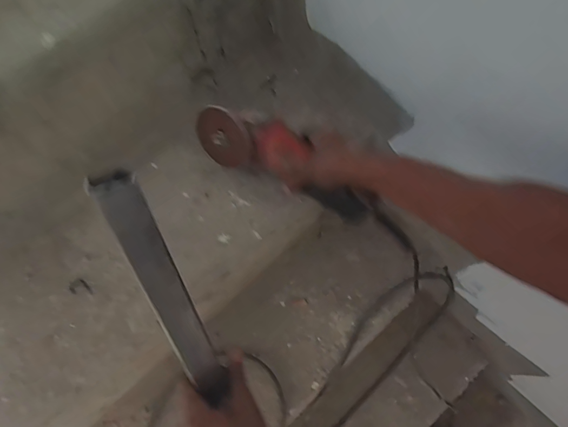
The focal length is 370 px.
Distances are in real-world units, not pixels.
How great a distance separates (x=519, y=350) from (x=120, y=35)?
2.954ft

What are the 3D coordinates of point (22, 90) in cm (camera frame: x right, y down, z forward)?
(-29.7, -14.0, 42.7)

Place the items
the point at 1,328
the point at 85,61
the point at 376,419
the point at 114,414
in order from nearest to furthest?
the point at 85,61
the point at 1,328
the point at 114,414
the point at 376,419

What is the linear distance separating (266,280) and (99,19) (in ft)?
1.64

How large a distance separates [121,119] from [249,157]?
0.19 meters

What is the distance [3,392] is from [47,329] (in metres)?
0.09

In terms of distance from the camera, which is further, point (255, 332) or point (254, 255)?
point (255, 332)

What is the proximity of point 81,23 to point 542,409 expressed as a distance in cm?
119.1

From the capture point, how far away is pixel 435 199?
387 millimetres

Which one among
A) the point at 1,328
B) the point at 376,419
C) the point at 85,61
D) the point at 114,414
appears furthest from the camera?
the point at 376,419

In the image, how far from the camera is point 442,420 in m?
1.02

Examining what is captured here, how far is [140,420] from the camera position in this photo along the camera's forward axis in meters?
0.68

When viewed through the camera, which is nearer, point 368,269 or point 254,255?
point 254,255

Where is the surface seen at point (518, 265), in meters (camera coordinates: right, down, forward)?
(0.216, 0.048, 0.346)

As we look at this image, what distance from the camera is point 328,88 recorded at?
633 millimetres

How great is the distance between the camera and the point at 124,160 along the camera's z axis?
575 millimetres

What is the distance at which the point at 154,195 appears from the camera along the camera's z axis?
58.4 cm

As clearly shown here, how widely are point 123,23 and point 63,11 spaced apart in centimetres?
6.1

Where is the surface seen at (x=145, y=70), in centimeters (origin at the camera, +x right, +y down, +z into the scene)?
(-18.4, -19.0, 50.0)

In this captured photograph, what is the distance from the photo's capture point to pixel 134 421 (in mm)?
676

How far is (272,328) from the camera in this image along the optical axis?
2.337 ft

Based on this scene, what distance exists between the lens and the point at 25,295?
1.807 feet

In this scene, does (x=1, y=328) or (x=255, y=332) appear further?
(x=255, y=332)
